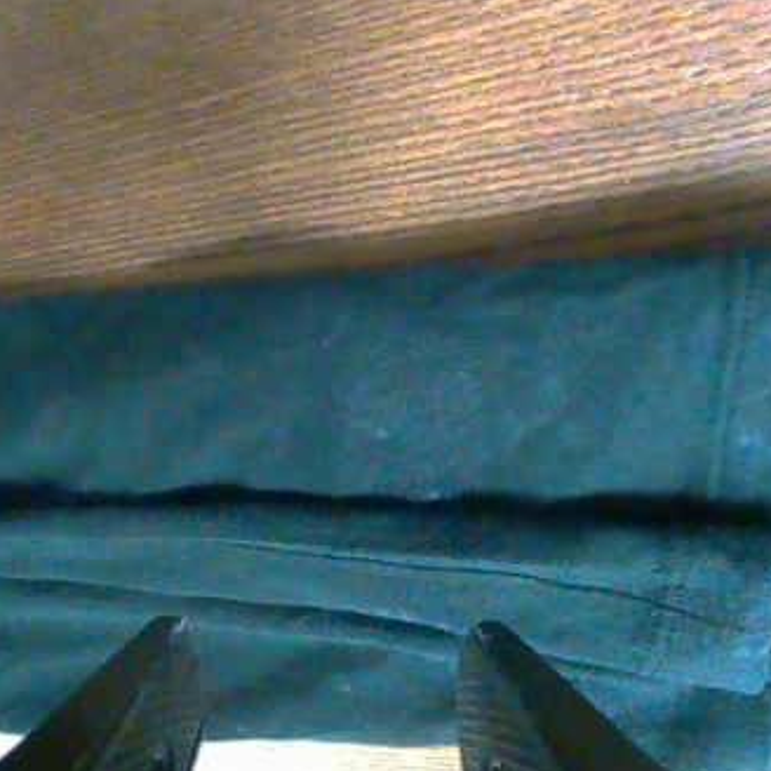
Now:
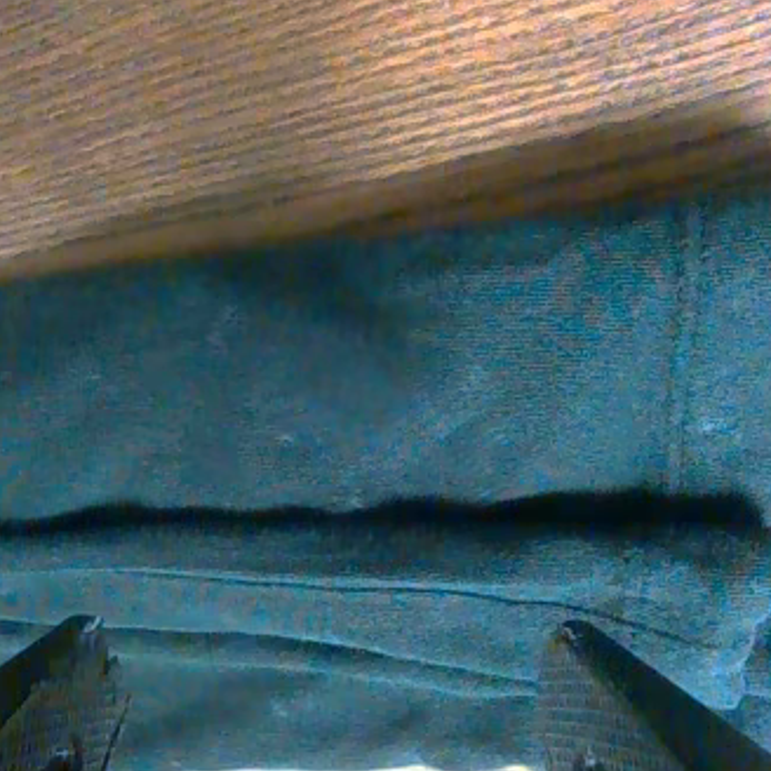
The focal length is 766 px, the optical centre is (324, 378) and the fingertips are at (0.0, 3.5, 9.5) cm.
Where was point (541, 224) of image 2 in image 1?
[615, 262]
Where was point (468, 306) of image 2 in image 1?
[549, 326]
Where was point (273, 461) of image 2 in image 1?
[366, 453]
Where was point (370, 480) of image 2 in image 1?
[449, 474]
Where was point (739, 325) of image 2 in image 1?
out of view
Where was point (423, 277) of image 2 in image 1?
[512, 300]
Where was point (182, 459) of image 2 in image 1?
[284, 446]
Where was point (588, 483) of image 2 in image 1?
[640, 484]
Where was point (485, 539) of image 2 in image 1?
[548, 528]
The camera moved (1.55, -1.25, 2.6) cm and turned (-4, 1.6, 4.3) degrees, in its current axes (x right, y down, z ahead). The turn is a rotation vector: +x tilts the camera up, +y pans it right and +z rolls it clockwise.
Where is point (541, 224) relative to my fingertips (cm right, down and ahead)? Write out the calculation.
Same point in image 1: (615, 262)
Lens distortion: small
Without the rotation = (615, 262) rotated by (4, -1.6, -4.3) degrees = (583, 187)
Disparity in x = 583 - 541 = 42 px
Pixels from centre = 583 - 324 = 259 px
Depth = (focal length * move right - pixels from centre * move ahead) / disparity = (766 * 1.55 - 259 * 2.6) / 42 = (1187.3 - 673.4) / 42 = 513.9 / 42 = 12.2 cm
Right of the camera = (x - centre x) * depth / focal length = (541 - 324) * 12.2 / 766 = 3.5 cm
Down from the camera = (y - centre y) * depth / focal length = (224 - 378) * 12.2 / 766 = -2.5 cm
Offset = (right, down, depth) - fingertips = (3.5, -2.5, 12.2) - (0.0, 3.5, 9.5) = (3.5, -6.0, 2.7) cm
If I closed now, would that point be between the fingertips? no
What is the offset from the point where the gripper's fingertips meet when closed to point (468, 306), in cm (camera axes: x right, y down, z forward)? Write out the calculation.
Same point in image 1: (549, 326)
Lens distortion: small
Without the rotation = (549, 326) rotated by (4, -1.6, -4.3) degrees = (521, 257)
Disparity in x = 521 - 468 = 53 px
Pixels from centre = 521 - 324 = 197 px
Depth = (focal length * move right - pixels from centre * move ahead) / disparity = (766 * 1.55 - 197 * 2.6) / 53 = (1187.3 - 512.2) / 53 = 675.1 / 53 = 12.7 cm
Right of the camera = (x - centre x) * depth / focal length = (468 - 324) * 12.7 / 766 = 2.4 cm
Down from the camera = (y - centre y) * depth / focal length = (306 - 378) * 12.7 / 766 = -1.2 cm
Offset = (right, down, depth) - fingertips = (2.4, -1.2, 12.7) - (0.0, 3.5, 9.5) = (2.4, -4.7, 3.2) cm
If I closed now, would that point be between the fingertips? no
